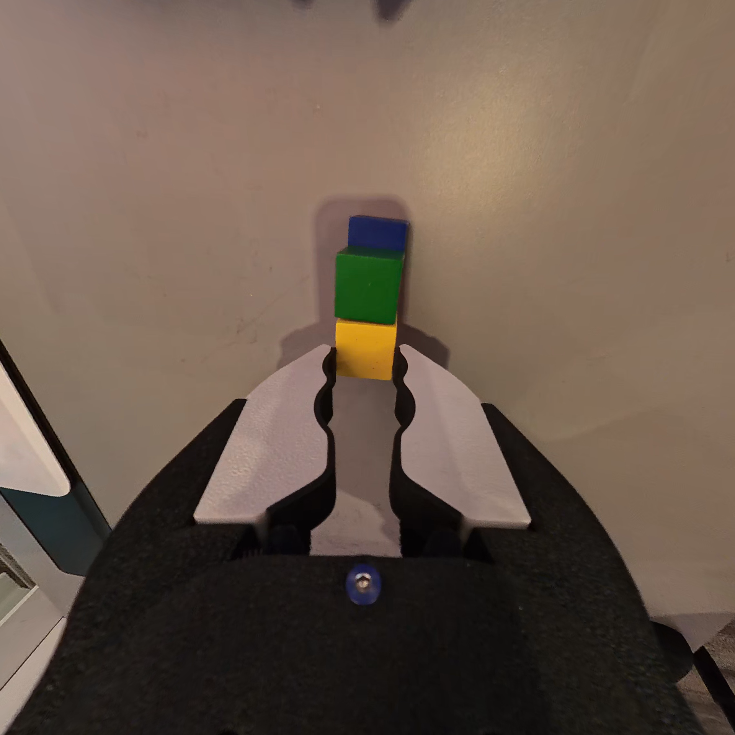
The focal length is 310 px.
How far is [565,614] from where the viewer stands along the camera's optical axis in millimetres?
47

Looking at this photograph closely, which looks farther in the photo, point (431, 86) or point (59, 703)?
point (431, 86)

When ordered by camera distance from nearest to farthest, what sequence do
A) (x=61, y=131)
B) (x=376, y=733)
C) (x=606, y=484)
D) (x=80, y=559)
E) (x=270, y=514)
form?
1. (x=376, y=733)
2. (x=270, y=514)
3. (x=61, y=131)
4. (x=606, y=484)
5. (x=80, y=559)

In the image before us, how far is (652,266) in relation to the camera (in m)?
0.14

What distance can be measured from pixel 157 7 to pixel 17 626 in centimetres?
361.9

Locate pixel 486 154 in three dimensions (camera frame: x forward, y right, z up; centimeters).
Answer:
(13.5, 5.2, 9.3)

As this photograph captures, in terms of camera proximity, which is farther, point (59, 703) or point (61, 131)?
point (61, 131)

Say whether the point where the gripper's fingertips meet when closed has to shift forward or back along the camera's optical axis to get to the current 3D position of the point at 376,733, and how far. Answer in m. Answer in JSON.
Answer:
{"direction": "back", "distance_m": 0.108}

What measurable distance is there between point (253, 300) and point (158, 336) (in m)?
0.08

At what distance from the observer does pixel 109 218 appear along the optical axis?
17.1 centimetres

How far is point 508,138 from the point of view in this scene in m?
0.13

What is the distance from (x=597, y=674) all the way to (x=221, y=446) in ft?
0.26

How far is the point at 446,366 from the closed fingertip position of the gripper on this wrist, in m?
0.06

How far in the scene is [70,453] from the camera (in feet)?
0.90

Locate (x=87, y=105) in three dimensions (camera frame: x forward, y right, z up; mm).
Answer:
(147, -133, 125)

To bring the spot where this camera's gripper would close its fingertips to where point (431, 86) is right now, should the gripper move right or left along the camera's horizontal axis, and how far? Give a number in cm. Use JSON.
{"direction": "right", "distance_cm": 2.7}

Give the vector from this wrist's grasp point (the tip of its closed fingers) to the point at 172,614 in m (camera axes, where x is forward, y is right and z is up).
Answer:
(-0.099, -0.028, -0.044)

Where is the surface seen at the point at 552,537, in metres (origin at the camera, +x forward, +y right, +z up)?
(0.060, 0.036, -0.033)

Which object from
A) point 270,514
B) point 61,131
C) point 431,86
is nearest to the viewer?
point 270,514

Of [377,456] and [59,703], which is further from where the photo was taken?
[377,456]

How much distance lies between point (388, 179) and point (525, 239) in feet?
0.23

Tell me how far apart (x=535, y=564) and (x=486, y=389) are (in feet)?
0.46

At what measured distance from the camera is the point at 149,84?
0.14 m

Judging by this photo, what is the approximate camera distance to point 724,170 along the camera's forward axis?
0.13 meters

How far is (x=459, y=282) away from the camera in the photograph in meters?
0.16

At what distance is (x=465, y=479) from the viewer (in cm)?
7.1

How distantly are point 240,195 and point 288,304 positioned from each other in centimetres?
5.9
